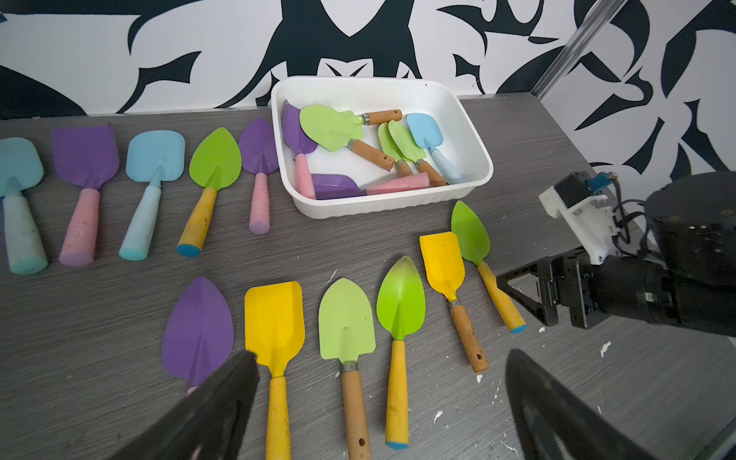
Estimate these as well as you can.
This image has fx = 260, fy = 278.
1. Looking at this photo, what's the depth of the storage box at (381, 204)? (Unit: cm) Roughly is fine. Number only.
39
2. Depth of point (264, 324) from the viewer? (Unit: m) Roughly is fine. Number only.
0.31
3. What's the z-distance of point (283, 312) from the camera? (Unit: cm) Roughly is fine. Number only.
32
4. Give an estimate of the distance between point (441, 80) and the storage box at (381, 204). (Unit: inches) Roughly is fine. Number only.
17
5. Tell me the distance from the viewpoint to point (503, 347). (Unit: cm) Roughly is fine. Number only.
38
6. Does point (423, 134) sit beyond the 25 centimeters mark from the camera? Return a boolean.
true
